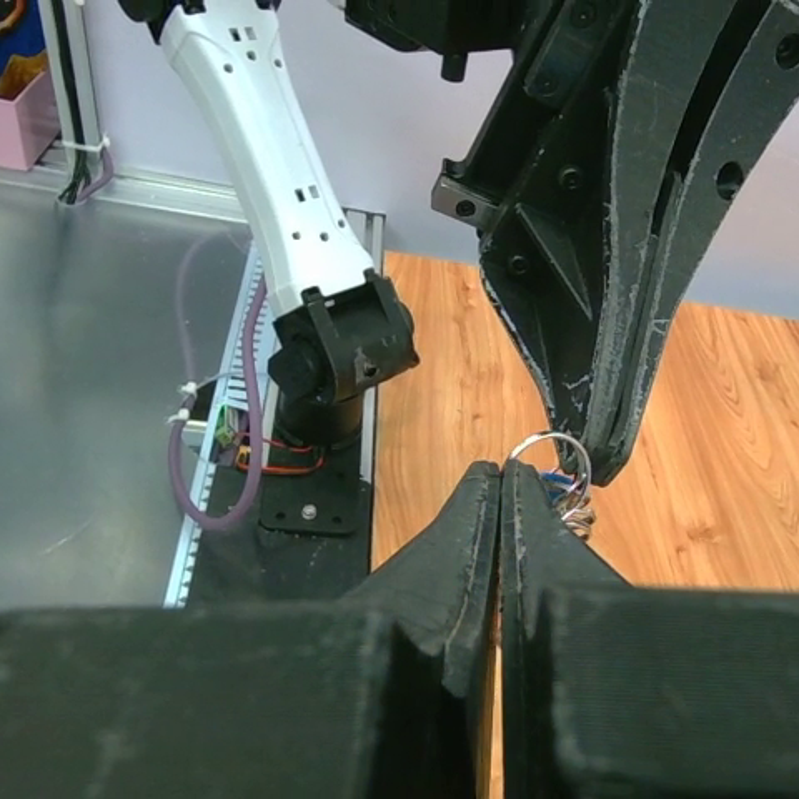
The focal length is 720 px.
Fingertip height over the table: 0.35m
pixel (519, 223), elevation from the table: 0.36m
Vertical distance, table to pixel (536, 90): 0.39m
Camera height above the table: 0.47m
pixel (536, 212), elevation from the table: 0.36m
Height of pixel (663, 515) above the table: 0.00m
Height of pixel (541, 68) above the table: 0.40m
